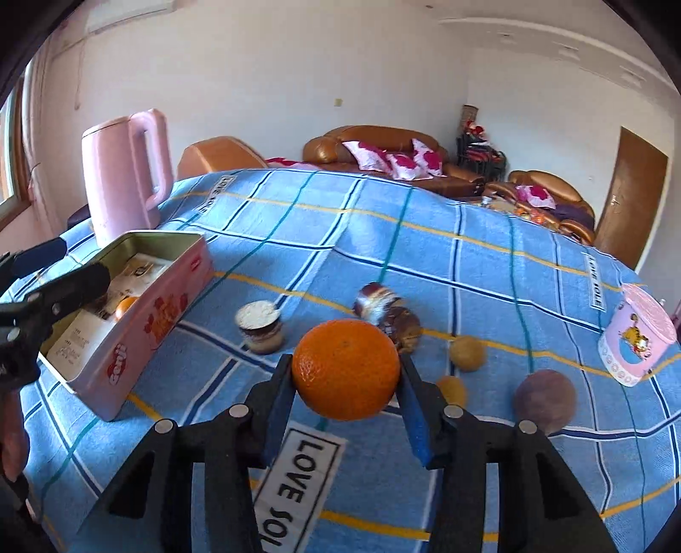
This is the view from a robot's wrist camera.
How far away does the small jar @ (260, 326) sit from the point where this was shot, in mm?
169 mm.
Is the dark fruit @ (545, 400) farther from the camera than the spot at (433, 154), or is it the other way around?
The spot at (433, 154).
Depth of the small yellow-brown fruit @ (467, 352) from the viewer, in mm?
173 mm.
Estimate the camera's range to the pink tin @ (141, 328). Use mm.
154 mm.
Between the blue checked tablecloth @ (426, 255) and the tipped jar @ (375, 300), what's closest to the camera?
The tipped jar.
